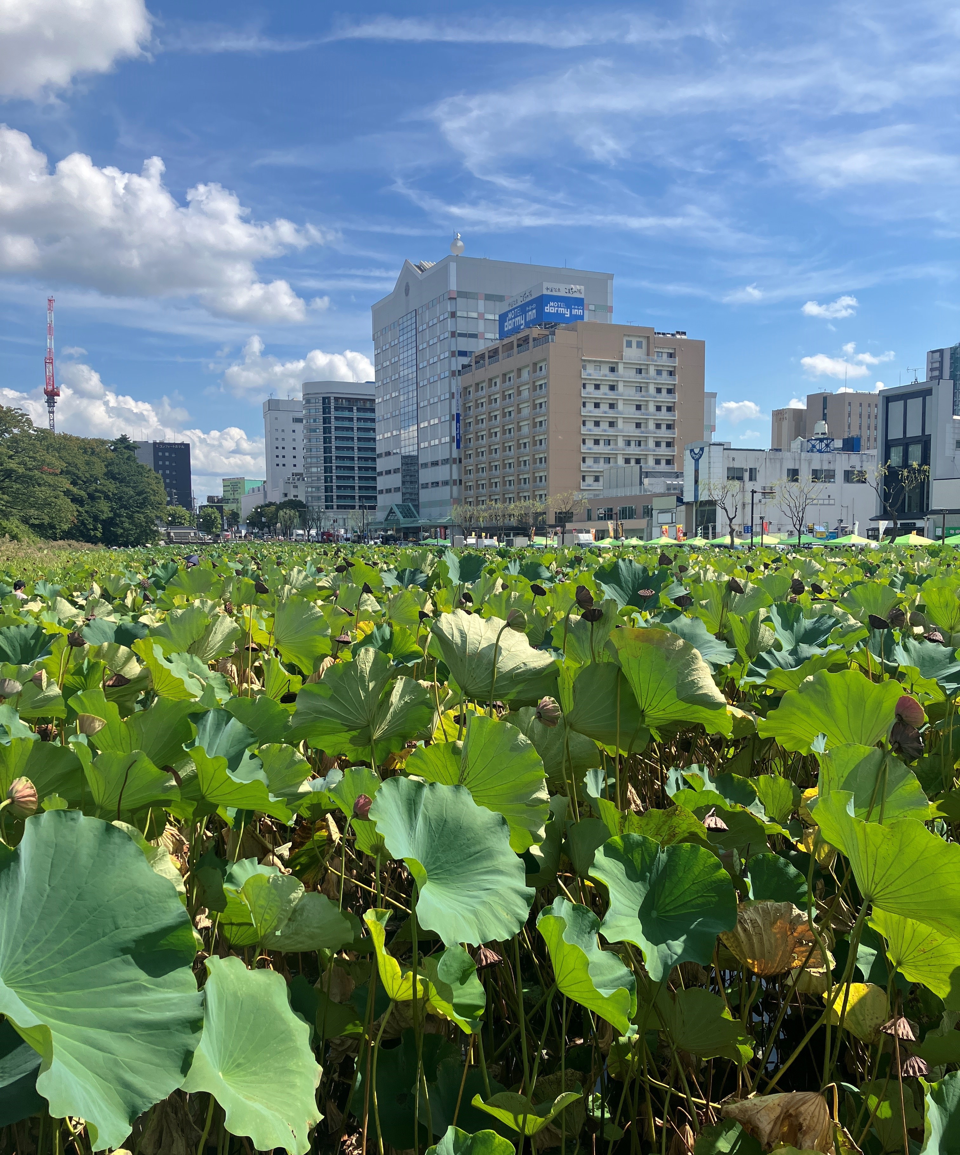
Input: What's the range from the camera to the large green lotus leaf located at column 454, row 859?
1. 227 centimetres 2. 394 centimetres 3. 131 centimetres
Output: 1
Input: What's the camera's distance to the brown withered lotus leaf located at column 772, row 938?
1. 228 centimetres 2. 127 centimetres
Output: 1
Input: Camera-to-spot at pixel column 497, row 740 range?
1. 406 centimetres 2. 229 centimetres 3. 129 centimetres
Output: 2
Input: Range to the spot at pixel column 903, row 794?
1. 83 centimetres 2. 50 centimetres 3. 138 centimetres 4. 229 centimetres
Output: 4
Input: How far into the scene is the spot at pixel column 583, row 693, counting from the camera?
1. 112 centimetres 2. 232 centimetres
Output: 2
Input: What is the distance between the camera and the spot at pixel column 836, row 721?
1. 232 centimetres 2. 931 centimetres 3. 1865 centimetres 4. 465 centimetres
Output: 1
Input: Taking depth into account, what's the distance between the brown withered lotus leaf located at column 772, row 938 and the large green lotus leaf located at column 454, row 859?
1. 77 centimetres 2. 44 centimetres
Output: 1
